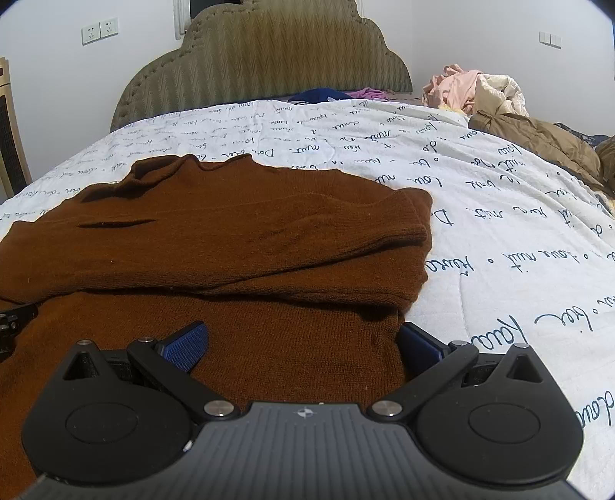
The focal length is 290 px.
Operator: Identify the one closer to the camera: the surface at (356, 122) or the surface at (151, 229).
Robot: surface at (151, 229)
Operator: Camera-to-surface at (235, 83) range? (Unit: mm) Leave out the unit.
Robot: 1200
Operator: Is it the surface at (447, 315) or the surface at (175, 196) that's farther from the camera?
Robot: surface at (175, 196)
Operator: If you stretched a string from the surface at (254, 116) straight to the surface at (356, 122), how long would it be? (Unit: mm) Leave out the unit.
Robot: 241
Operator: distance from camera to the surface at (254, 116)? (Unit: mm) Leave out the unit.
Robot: 592
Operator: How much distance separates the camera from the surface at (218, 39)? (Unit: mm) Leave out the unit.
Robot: 1023
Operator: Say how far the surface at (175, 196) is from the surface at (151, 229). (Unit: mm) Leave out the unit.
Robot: 73
